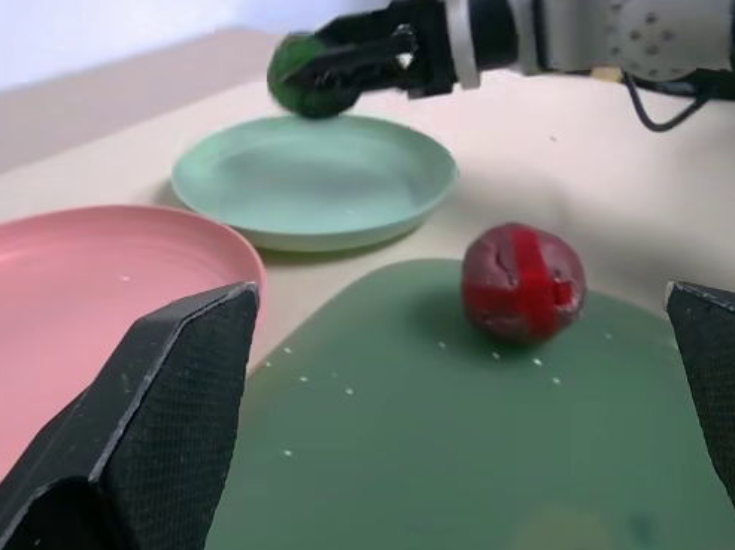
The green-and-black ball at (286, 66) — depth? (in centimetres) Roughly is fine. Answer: 36 cm
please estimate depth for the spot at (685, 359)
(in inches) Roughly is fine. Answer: 4 in
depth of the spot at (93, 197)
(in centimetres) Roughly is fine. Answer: 43 cm
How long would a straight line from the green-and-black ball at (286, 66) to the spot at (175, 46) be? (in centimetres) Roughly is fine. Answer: 50 cm
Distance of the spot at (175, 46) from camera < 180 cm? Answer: yes
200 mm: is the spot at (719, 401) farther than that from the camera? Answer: no
